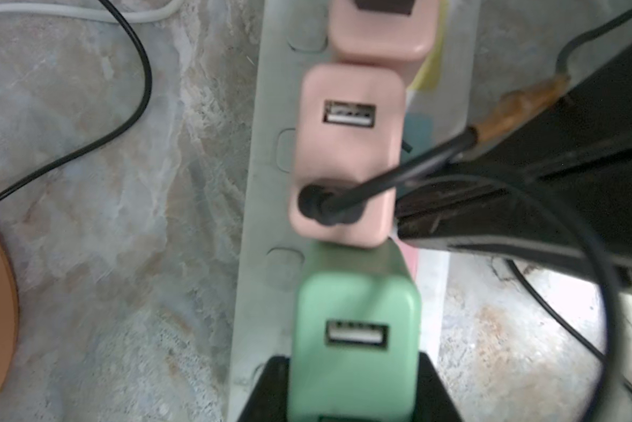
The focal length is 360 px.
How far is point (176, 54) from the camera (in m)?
0.17
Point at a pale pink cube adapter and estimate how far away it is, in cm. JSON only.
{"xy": [351, 151], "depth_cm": 8.1}
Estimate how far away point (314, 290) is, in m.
0.07
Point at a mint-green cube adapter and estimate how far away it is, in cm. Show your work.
Location: (357, 285)
Endpoints: (291, 354), (418, 361)
Size in pixels = √((418 - 291)² + (361 - 354)²) = 127 px
Physical size ≈ 2.4 cm
Distance = focal length × physical size / size in pixels = 360 × 2.4 / 127 = 6.8 cm
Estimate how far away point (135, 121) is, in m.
0.17
